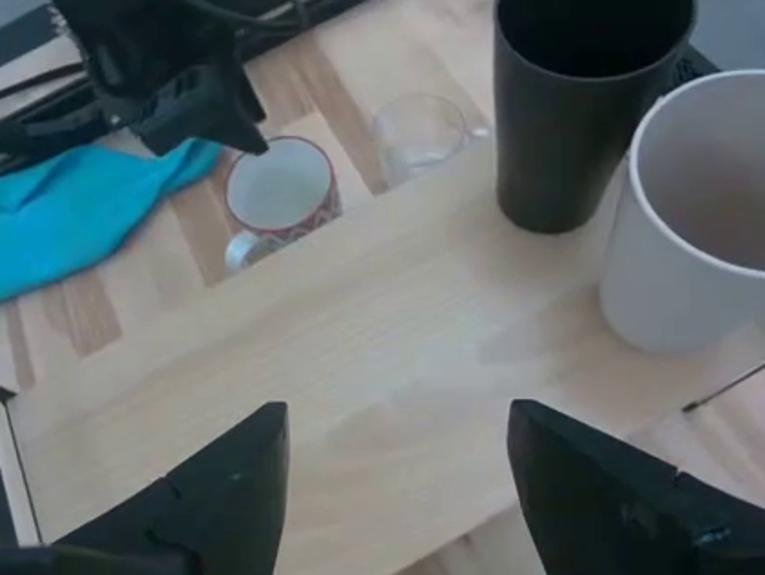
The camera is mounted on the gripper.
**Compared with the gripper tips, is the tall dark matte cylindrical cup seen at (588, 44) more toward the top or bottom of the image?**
Top.

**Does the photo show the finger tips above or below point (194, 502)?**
Above.

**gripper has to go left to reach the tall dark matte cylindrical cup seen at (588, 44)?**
No.

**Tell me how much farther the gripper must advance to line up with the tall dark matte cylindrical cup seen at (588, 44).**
20.9 centimeters.

